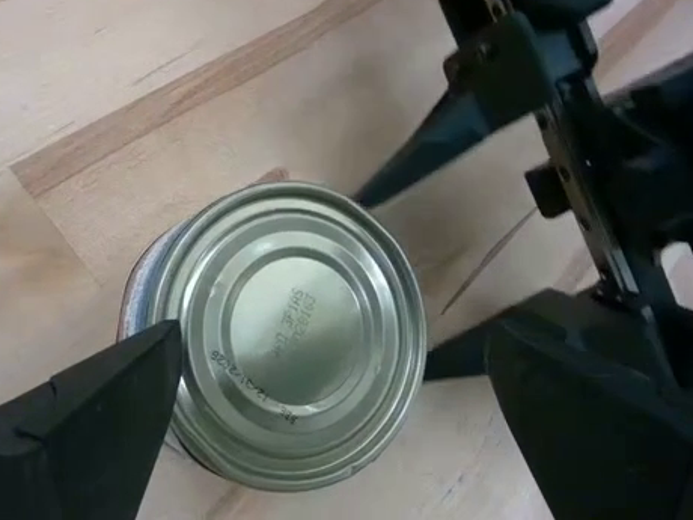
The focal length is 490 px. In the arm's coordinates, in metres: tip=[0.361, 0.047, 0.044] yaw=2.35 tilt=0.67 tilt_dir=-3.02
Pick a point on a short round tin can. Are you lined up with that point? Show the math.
Short round tin can: pixel (279, 276)
Where the gripper would land, going straight down: (299, 338)
Offset right in the picture ≈ -0.006 m
Offset up in the picture ≈ 0.016 m
Picture right, in the arm's axes = (cos(yaw), sin(yaw)) = (cos(2.35), sin(2.35)) = (-0.703, 0.711)
Picture up, in the arm's axes = (-sin(yaw), cos(yaw)) = (-0.711, -0.703)
Move = offset right · picture right + offset up · picture up = -0.006 · (-0.703, 0.711) + 0.016 · (-0.711, -0.703) = (-0.007, -0.016) m
Target = tip + move = (0.361, 0.047) + (-0.007, -0.016) = (0.354, 0.031) m
Length of the move = √((-0.007)² + (-0.016)²) = 0.017 m
Lined up (within 0.02 m)? 0.017 < 0.02, so yes
